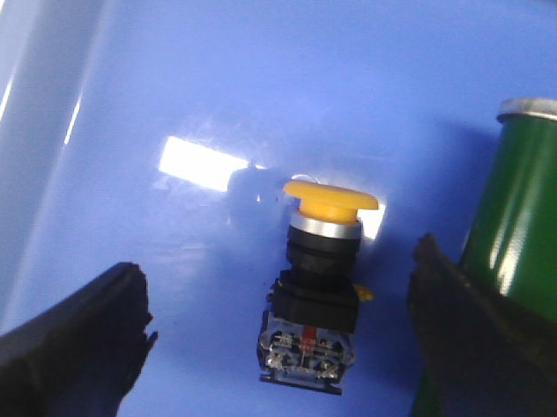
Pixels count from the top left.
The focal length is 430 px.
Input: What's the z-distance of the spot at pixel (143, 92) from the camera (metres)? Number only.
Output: 0.191
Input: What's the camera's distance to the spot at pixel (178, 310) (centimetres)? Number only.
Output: 19.6
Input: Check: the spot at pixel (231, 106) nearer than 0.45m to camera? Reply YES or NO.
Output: YES
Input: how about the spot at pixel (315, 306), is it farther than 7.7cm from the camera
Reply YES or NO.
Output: YES
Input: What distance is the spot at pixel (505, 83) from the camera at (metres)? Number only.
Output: 0.188
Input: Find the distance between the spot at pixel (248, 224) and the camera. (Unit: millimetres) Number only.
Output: 194
